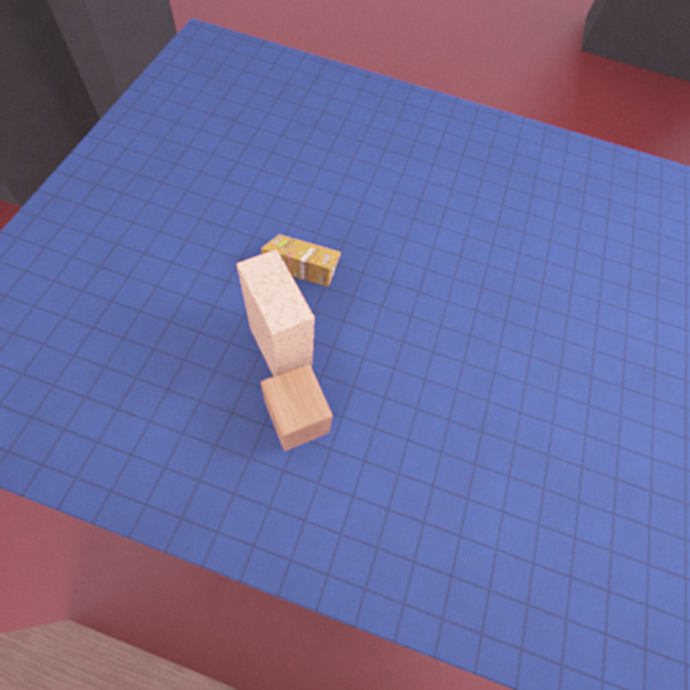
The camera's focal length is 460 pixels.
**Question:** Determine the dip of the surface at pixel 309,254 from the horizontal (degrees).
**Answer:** 34

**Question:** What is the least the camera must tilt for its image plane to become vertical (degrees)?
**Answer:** 63

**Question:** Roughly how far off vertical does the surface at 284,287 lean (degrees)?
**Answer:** 90

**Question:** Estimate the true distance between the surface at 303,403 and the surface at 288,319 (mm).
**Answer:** 91

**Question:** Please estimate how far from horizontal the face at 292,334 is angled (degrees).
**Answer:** 90

